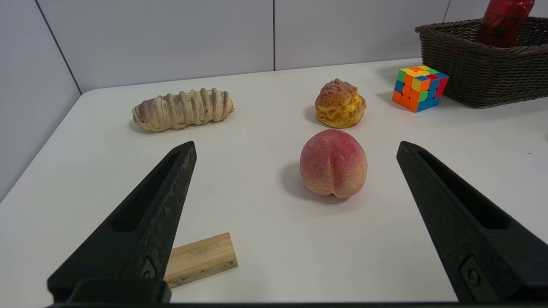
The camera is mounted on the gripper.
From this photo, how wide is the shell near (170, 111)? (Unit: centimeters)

5.6 cm.

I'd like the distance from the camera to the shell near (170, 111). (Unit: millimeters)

417 mm.

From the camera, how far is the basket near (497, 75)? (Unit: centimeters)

42.1 cm.

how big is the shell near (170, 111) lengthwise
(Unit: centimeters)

15.1 cm.

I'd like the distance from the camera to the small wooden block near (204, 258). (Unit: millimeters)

239 mm.

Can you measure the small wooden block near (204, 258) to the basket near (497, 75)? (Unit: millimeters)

492 mm.

